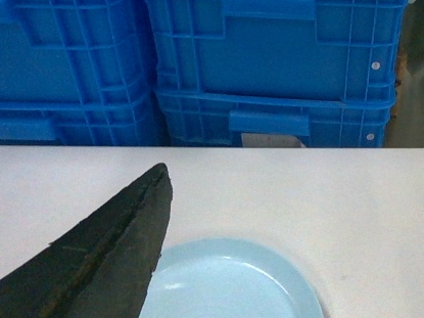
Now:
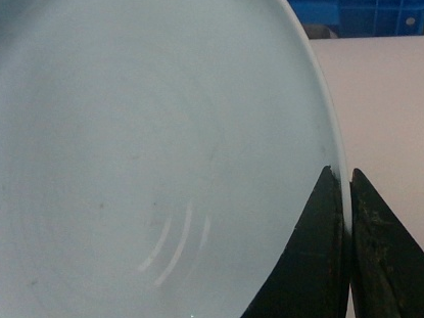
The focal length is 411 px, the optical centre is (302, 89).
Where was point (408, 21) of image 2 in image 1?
[368, 137]
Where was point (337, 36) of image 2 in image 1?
[307, 146]
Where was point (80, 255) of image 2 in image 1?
hidden
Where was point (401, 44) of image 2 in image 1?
[362, 154]
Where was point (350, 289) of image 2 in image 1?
on the gripper
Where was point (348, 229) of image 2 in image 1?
on the gripper
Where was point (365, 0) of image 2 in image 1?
[332, 116]
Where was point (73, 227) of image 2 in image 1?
hidden
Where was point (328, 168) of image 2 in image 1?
on the gripper
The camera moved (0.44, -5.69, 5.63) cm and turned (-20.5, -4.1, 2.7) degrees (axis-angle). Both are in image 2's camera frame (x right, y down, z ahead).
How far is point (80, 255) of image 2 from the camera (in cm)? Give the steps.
Same point in image 1: hidden, so can't triangulate
Estimated depth ≈ 13.4 cm
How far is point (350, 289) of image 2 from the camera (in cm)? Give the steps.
Same point in image 1: it moves with the camera, so can't triangulate
Estimated depth ≈ 8.8 cm
